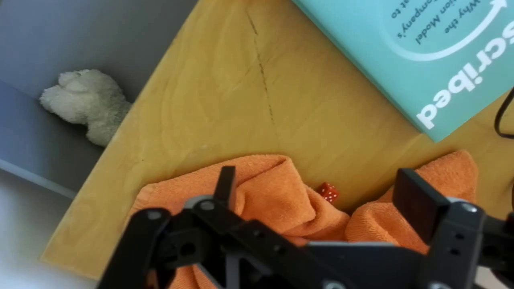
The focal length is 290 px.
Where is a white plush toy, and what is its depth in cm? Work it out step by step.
Pixel: (86, 100)
Opposite edges: (71, 123), (106, 74)
Span in pixels = √((106 - 71)² + (123 - 74)²) = 60 px
True span ≈ 8.7 cm
Depth = focal length · true span / span in pixels = 290 · 8.7 / 60 = 42.0 cm
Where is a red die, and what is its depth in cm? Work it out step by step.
Pixel: (327, 191)
Opposite edges: (321, 185), (336, 198)
Span in pixels = √((336 - 321)² + (198 - 185)²) = 20 px
True span ≈ 2.2 cm
Depth = focal length · true span / span in pixels = 290 · 2.2 / 20 = 31.9 cm
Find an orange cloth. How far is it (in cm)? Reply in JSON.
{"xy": [275, 200], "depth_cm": 30.1}
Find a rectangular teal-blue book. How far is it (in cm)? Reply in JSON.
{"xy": [429, 47], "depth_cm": 25.4}
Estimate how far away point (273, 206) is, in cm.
30.1
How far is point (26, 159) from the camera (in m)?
0.365
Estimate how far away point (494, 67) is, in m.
0.268
